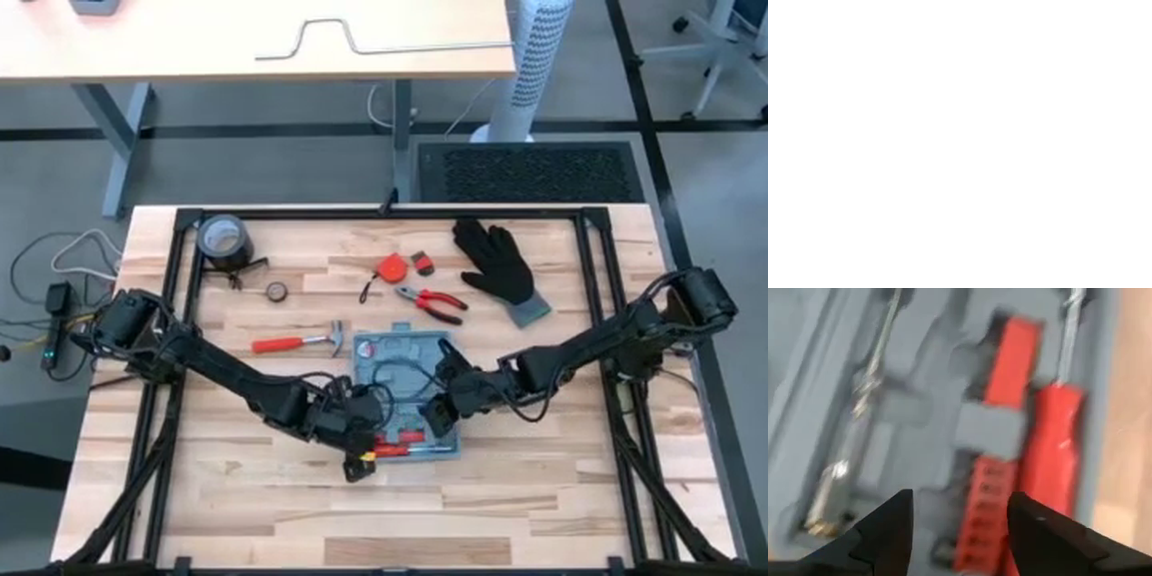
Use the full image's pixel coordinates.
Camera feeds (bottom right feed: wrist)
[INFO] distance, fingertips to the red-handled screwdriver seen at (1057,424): 0.059 metres
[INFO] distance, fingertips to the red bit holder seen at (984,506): 0.020 metres
